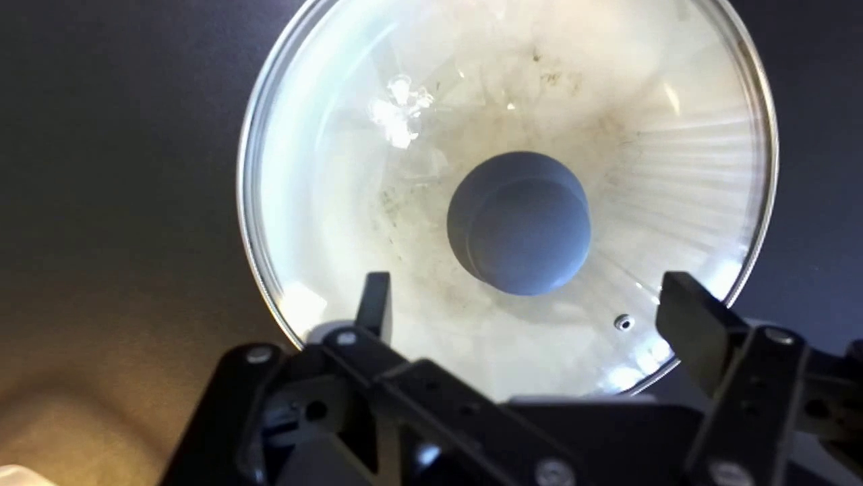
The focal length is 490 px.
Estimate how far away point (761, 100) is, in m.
0.239
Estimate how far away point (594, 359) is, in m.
0.342
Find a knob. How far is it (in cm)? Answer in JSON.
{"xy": [526, 230], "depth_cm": 20.2}
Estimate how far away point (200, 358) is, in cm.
35.6
